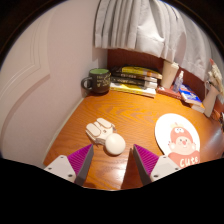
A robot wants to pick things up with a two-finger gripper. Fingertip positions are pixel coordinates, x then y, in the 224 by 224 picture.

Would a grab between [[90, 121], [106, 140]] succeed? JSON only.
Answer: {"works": false, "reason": "finger_hits_object"}

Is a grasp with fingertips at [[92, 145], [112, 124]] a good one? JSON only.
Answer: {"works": true}

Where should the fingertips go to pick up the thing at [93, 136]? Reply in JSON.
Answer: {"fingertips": [[93, 149], [121, 131]]}

